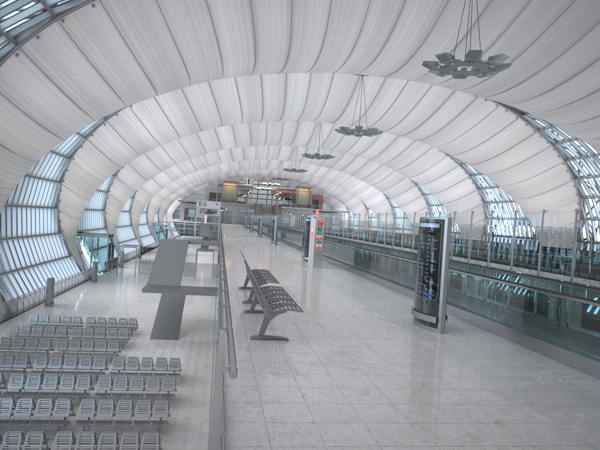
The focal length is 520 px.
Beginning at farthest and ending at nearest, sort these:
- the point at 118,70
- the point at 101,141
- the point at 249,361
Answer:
the point at 101,141 > the point at 118,70 > the point at 249,361

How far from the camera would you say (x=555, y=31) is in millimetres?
28410

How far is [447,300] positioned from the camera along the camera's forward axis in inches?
421

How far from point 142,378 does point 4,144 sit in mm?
16845

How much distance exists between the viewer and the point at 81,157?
44.0 metres

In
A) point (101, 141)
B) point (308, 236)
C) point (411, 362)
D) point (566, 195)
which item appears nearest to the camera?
point (411, 362)

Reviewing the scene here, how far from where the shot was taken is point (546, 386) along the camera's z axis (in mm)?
5818

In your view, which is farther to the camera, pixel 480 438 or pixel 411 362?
pixel 411 362

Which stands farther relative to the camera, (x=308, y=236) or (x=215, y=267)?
(x=215, y=267)

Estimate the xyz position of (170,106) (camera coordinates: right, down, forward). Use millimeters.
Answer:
(-10967, -9977, 43908)

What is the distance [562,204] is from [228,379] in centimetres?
5396

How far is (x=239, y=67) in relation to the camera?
104ft

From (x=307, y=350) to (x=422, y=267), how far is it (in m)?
3.05

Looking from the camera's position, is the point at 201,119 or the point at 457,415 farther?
the point at 201,119

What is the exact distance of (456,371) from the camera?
6.18m

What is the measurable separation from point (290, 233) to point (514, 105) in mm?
19143

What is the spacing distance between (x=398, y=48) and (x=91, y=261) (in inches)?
1435

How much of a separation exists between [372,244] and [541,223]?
1137 cm

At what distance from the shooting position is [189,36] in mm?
27057

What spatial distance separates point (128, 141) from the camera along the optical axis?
149 ft

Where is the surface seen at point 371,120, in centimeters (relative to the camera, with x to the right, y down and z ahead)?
(703, -1018, 5086)

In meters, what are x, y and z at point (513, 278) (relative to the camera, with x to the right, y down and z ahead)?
(4.36, 1.09, 10.60)

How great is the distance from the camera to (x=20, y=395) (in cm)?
1690
